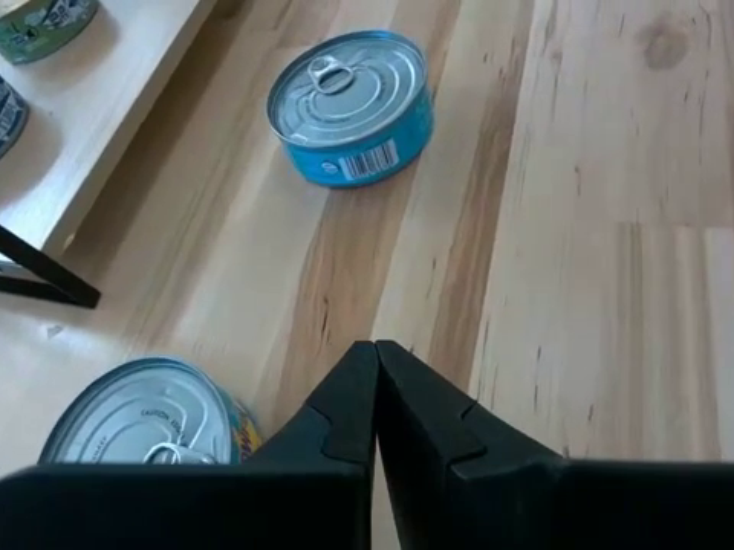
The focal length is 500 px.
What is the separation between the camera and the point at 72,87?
30.5cm

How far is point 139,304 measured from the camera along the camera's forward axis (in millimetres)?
256

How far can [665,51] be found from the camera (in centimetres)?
25.3

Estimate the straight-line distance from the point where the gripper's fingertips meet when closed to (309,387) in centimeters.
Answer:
10.6

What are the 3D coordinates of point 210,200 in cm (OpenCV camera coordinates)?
(-9.2, -4.3, 28.3)

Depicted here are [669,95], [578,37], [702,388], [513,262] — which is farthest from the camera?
[578,37]

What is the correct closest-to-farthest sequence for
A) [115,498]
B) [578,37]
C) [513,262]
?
[115,498]
[513,262]
[578,37]

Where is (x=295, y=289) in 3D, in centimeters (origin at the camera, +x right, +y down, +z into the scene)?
(-3.4, 0.7, 23.6)

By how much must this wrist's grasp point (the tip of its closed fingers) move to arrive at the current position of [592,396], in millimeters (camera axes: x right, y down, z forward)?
(77, 23, 71)

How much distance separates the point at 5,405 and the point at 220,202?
157 millimetres

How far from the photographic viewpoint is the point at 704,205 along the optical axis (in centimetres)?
20.7

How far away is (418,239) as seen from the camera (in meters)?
0.233

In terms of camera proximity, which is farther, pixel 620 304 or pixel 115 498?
pixel 620 304

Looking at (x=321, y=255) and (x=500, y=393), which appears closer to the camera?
(x=500, y=393)

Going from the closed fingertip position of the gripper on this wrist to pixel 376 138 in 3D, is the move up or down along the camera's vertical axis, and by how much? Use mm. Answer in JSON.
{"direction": "up", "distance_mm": 85}

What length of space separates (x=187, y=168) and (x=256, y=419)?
17.3 cm

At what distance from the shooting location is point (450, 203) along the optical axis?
23.9 cm

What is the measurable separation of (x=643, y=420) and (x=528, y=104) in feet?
0.530

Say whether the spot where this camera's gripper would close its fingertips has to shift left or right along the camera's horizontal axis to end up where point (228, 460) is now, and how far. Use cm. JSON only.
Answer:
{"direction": "left", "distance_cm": 5.1}

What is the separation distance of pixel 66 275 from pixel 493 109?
0.777ft

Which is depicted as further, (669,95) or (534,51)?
(534,51)

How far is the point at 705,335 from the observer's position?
0.182m

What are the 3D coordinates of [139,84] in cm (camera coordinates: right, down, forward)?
(-13.5, -11.3, 28.5)

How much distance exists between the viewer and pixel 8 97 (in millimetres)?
287

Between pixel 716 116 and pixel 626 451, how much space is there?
0.155 m

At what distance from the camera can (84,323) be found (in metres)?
0.260

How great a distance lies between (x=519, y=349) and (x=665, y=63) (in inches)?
6.53
